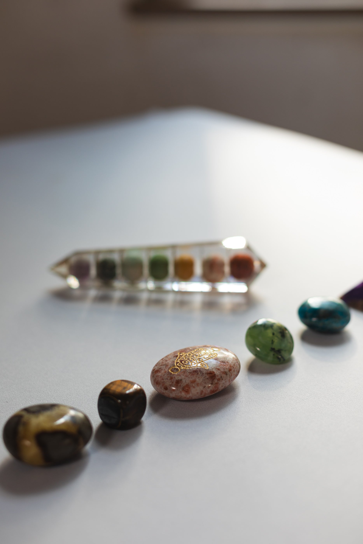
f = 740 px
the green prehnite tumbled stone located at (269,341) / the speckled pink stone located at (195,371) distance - 4 centimeters
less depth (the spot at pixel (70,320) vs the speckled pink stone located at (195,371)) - the speckled pink stone located at (195,371)
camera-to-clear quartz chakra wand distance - 39 centimeters
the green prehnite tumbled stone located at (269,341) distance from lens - 31 centimeters
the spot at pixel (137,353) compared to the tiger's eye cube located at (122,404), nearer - the tiger's eye cube located at (122,404)
